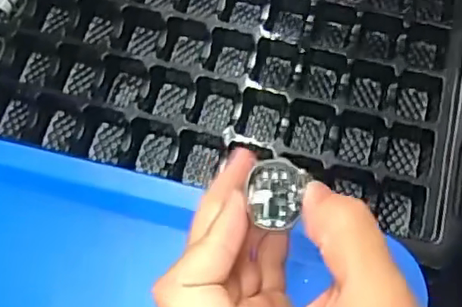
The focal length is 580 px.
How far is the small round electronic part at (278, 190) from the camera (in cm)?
24.0
